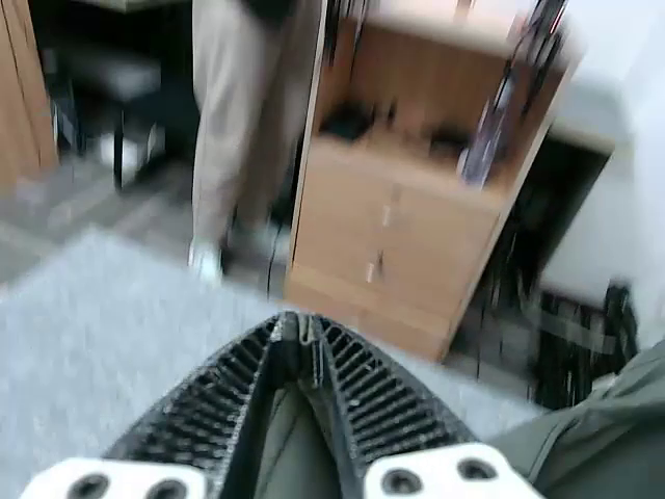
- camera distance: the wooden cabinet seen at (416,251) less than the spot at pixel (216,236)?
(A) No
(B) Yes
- (B) Yes
